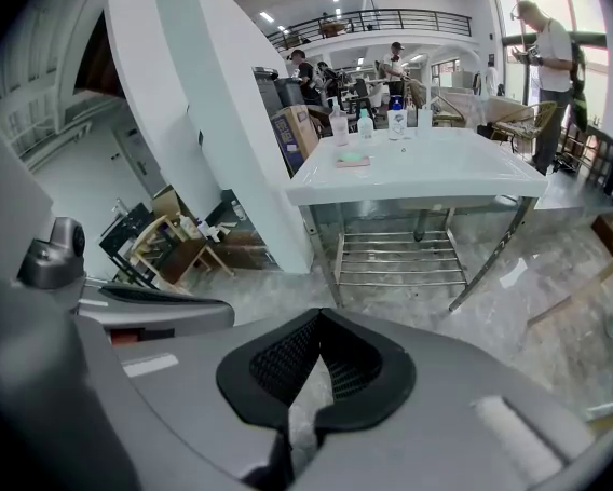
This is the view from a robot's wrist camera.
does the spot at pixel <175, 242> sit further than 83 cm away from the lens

Yes.

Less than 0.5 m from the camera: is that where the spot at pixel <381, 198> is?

Yes.

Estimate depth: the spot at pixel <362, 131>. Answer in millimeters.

It's 543 mm away.

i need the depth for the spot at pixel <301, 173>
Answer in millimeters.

That's 448 mm.

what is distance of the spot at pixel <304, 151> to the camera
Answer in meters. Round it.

The spot at pixel <304, 151> sits about 1.01 m away.

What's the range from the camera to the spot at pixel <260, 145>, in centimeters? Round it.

64 cm, roughly.

